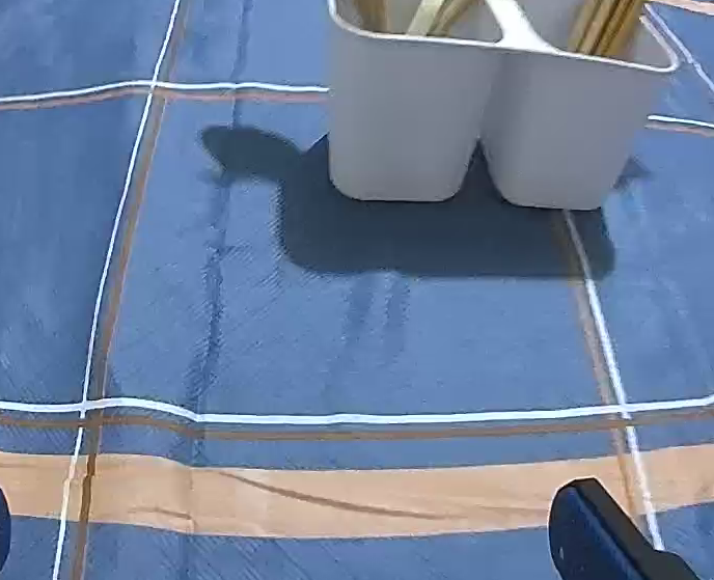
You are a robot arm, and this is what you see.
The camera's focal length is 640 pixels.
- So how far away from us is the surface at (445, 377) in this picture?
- roughly 24.9 cm
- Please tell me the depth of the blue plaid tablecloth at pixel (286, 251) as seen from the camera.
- roughly 27.9 cm
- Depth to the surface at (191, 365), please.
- roughly 23.9 cm
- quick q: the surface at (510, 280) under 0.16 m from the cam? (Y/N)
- N
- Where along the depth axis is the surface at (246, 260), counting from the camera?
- roughly 27.3 cm
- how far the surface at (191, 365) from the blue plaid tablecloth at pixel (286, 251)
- roughly 6.9 cm
